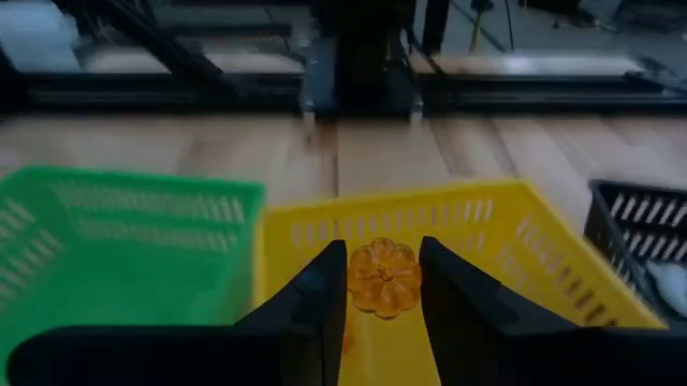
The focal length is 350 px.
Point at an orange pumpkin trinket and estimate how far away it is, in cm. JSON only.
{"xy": [384, 276], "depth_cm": 9.6}
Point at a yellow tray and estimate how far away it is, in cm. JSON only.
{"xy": [505, 231], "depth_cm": 20.6}
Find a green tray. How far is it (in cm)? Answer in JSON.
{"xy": [118, 247], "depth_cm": 22.4}
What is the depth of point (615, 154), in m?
0.320
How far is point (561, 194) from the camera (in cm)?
27.8
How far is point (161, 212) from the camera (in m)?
0.206
